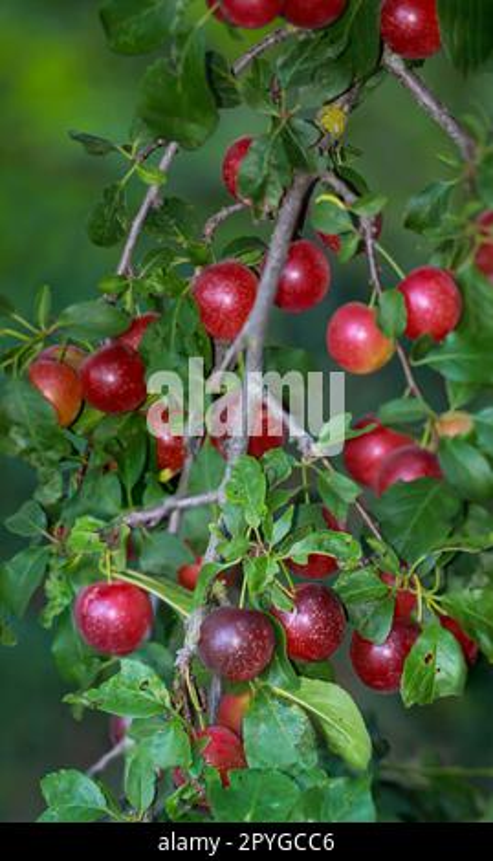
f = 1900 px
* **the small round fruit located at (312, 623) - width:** 1.1 inches.
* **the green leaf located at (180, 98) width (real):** 1.0 inches.
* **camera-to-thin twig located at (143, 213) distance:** 29.2 inches.
